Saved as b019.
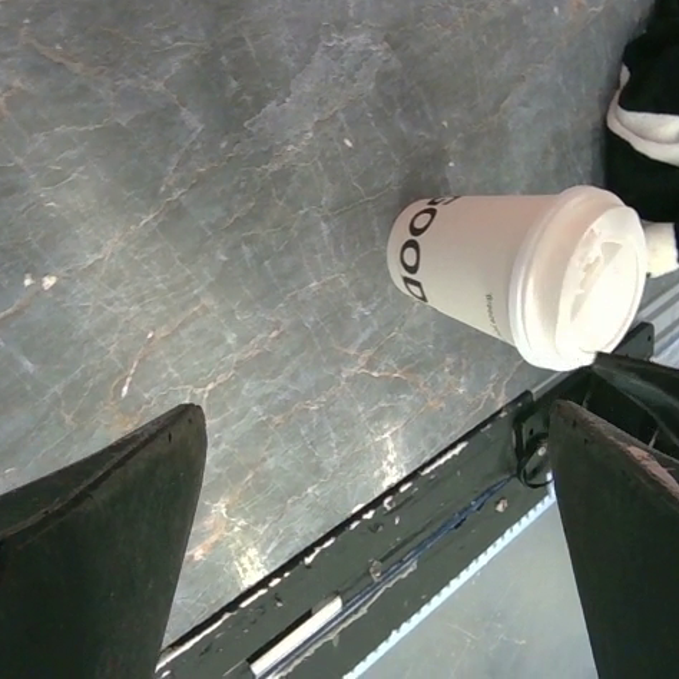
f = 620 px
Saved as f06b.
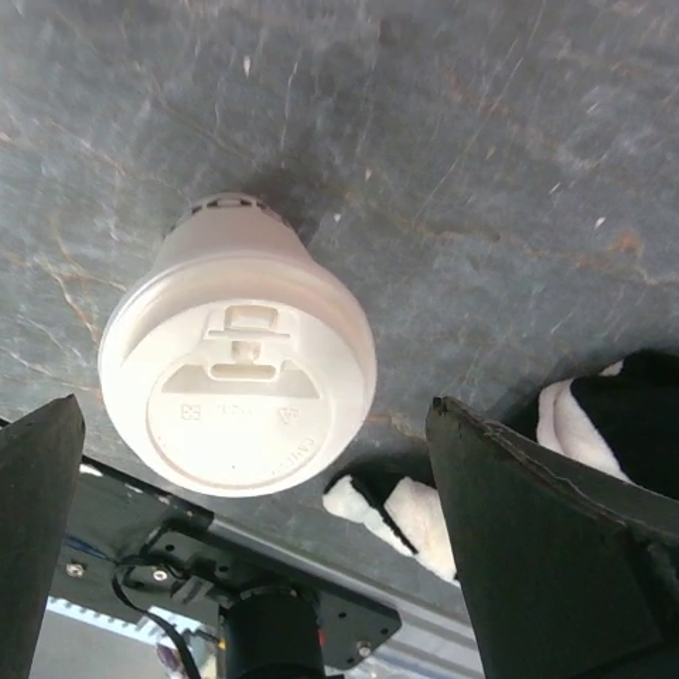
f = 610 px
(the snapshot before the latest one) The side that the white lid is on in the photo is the right.
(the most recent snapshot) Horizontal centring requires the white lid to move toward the right.
